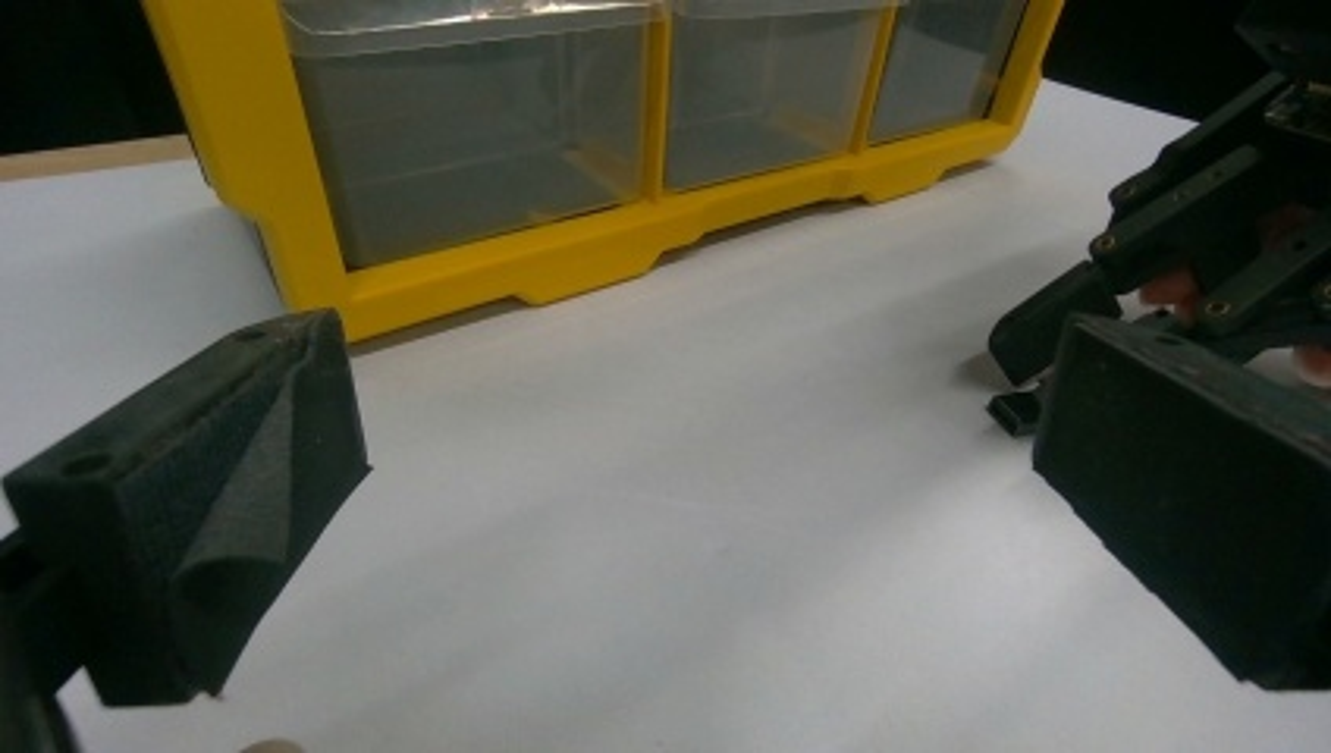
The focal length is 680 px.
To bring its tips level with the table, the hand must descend 7.8 cm.
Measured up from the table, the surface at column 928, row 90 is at 4.9 cm.
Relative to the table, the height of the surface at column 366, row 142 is 6.7 cm.
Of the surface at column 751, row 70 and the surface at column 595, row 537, the surface at column 595, row 537 is lower.
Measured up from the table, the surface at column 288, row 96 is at 8.4 cm.
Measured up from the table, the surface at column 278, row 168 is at 6.6 cm.
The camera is 14.1 cm above the table.
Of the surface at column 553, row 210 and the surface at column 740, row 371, the surface at column 740, row 371 is lower.
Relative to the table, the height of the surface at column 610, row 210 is 2.7 cm.
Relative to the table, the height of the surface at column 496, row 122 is 6.7 cm.
